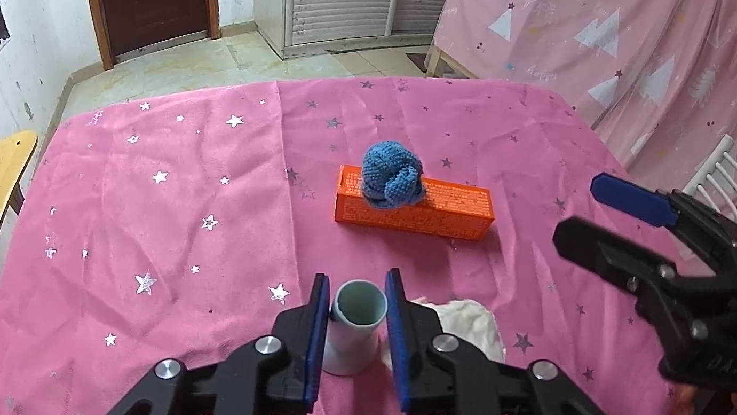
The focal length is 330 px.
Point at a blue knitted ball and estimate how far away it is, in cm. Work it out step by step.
Location: (391, 181)
Edges: (392, 140), (392, 208)
Span in pixels = 208 - 140 = 68 px
Physical span ~ 3.3 cm
Depth = focal length * physical span / span in pixels = 330 * 3.3 / 68 = 16.0 cm
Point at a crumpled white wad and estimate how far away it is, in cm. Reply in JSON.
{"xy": [471, 326], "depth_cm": 12.6}
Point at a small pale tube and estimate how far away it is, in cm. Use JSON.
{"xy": [356, 331], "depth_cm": 10.8}
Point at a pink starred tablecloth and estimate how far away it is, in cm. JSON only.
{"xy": [167, 212], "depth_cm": 17.5}
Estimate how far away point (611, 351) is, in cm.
14.4
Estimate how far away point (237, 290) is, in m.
0.152
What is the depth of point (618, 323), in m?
0.157
